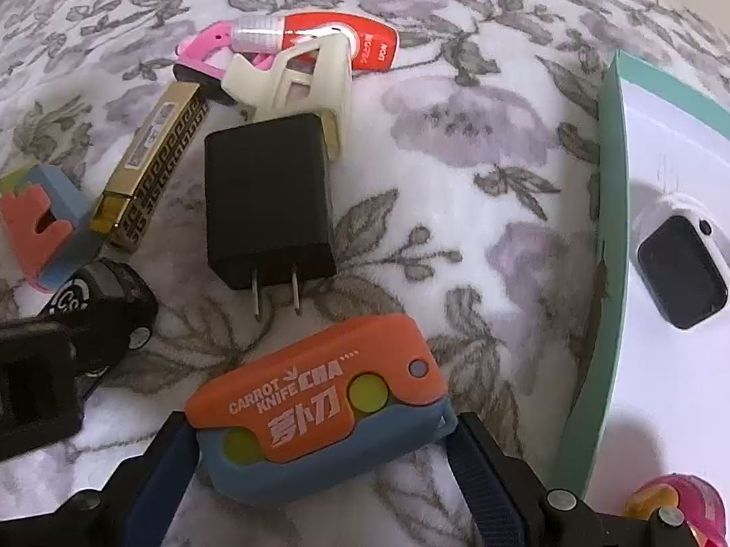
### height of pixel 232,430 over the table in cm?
2.5

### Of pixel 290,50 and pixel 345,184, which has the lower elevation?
pixel 345,184

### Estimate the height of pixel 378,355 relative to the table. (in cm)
2.4

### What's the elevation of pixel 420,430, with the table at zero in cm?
2.2

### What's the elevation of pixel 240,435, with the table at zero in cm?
2.5

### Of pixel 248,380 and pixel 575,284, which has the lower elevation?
pixel 575,284

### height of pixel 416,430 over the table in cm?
2.3

